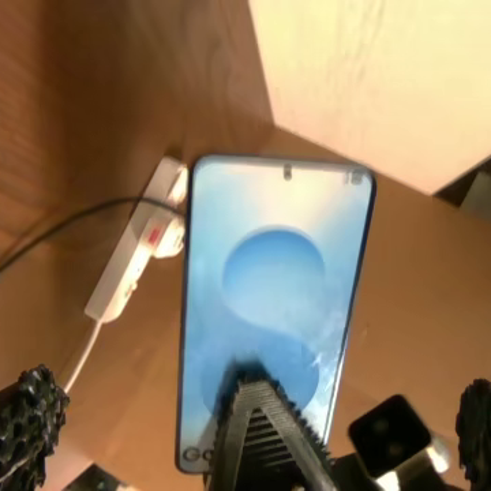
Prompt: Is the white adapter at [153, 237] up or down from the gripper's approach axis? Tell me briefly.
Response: Shift down.

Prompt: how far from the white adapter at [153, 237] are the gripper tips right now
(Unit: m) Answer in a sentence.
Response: Measured from the fingertips, the white adapter at [153, 237] is 0.416 metres away.

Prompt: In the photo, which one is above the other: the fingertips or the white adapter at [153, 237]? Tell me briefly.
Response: In the photo, the white adapter at [153, 237] is above the fingertips.

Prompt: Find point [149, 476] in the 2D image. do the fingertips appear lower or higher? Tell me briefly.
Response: In the 2D image, the fingertips appear higher than point [149, 476].

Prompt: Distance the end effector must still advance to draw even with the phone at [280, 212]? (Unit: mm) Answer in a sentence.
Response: The along-axis distance from the fingertips to the phone at [280, 212] works out to 92 millimetres.

